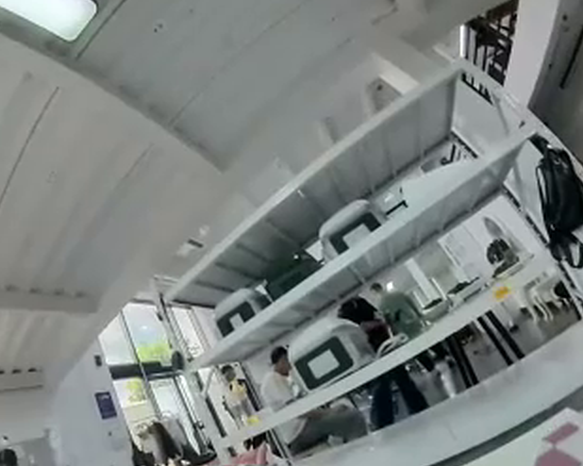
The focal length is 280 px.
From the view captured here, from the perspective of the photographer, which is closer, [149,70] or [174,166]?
[149,70]

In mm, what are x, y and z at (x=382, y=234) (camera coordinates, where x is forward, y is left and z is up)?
(1161, -359, 1)

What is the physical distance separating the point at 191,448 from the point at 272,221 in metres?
4.757

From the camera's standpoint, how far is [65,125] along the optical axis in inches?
57.98

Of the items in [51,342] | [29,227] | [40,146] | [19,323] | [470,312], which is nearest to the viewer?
[470,312]

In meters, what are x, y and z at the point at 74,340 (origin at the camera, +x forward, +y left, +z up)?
(2.660, 2.628, -1.152)

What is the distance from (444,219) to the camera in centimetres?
152.2

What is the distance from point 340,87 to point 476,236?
12.667ft

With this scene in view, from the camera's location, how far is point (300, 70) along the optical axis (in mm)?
2235

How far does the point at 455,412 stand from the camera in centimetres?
109.4

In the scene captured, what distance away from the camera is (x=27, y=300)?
193.5 centimetres

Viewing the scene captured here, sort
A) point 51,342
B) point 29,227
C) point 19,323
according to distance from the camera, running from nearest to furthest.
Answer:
1. point 29,227
2. point 19,323
3. point 51,342

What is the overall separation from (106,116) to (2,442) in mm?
3733

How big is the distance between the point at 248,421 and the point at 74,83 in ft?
6.314

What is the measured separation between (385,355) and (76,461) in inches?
164.87

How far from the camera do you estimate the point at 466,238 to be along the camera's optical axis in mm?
5085

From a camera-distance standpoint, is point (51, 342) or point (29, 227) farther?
point (51, 342)

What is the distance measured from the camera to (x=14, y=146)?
1313 mm

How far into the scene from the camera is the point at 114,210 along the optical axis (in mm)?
2138

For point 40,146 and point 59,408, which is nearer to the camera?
point 40,146

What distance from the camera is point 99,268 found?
244.1 cm

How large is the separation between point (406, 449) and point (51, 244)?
2814mm

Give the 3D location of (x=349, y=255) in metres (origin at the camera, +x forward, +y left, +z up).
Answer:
(1.180, -0.238, -0.086)
